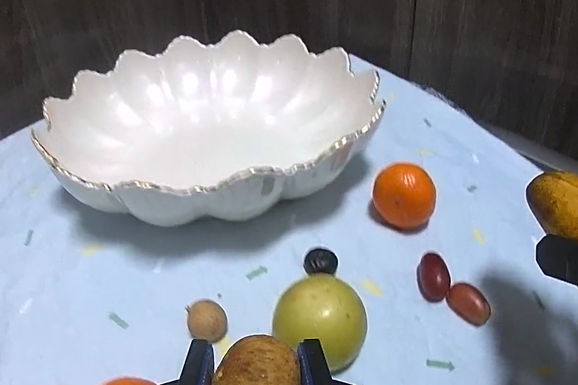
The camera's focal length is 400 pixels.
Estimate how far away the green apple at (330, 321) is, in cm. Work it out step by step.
True size ≈ 4.5 cm
Edge pixels: (283, 293), (363, 341)
Size in the image = √((363 - 283)² + (341 - 293)²) = 93 px
Depth = focal length × true size / size in the image = 400 × 4.5 / 93 = 19.4 cm
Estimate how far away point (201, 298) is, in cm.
23.6
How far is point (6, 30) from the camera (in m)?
0.39
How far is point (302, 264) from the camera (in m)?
0.25
